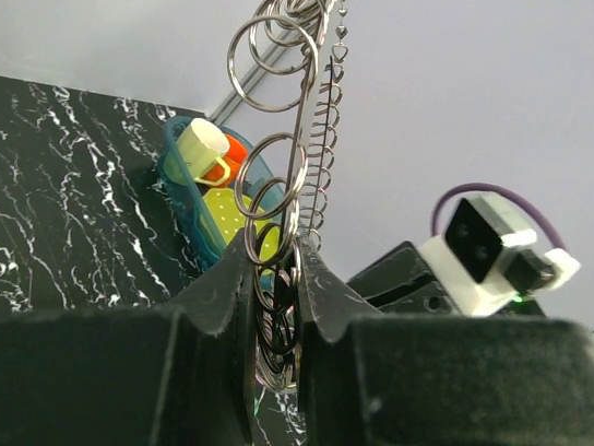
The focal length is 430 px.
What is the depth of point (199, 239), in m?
0.708
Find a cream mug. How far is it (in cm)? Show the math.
Position in the image: (201, 144)
Endpoints: (192, 122), (221, 183)
Apparent size = √((221 - 192)² + (183 - 122)²) = 68 px
Actual size ≈ 11.9 cm
Distance from the camera = focal length × actual size / apparent size = 430 × 11.9 / 68 = 75.2 cm
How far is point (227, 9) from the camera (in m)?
0.837
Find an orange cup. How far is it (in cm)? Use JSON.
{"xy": [215, 175], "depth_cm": 77.8}
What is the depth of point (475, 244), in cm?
24.9
